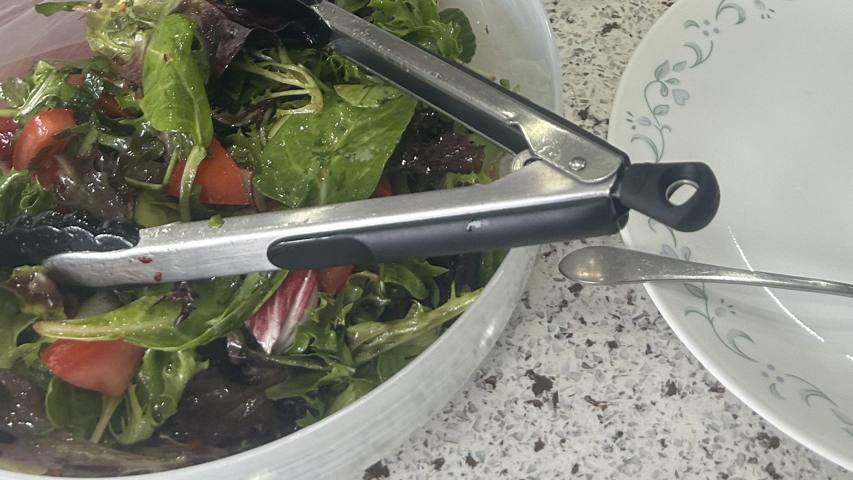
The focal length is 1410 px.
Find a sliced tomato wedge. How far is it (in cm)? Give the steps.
Pixel: (95, 364)
Edge pixels: (39, 356), (136, 368)
Size in the image = √((136 - 39)² + (368 - 356)²) = 98 px
Real size ≈ 3.7 cm
Depth = focal length × real size / size in the image = 1410 × 3.7 / 98 = 53.2 cm
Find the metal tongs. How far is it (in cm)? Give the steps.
Pixel: (417, 220)
Edge pixels: (44, 262), (707, 169)
Size in the image = √((707 - 44)² + (262 - 169)²) = 669 px
Real size ≈ 23.0 cm
Depth = focal length × real size / size in the image = 1410 × 23.0 / 669 = 48.5 cm
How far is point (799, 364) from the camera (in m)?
0.546
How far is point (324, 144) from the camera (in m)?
0.559
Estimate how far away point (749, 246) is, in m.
0.578
